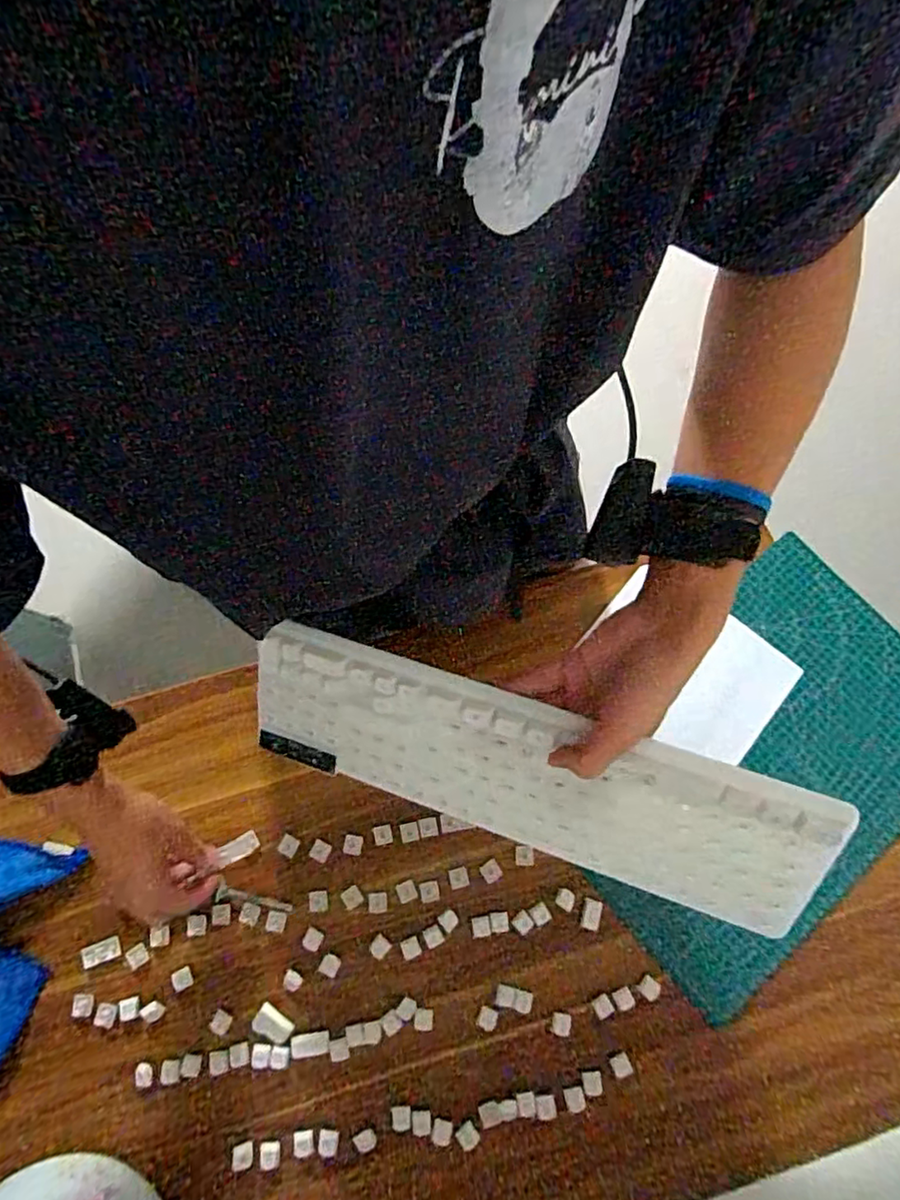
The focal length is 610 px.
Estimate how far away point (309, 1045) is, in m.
0.585
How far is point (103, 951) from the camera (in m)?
0.605
